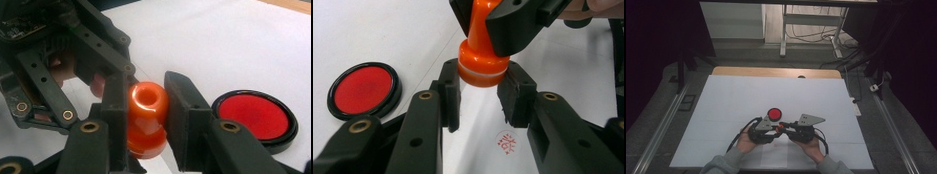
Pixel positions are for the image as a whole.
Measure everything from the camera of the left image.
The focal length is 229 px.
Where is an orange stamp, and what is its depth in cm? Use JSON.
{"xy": [145, 116], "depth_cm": 9.1}
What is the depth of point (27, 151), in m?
0.22
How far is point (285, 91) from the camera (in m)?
0.24
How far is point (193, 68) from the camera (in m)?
0.29
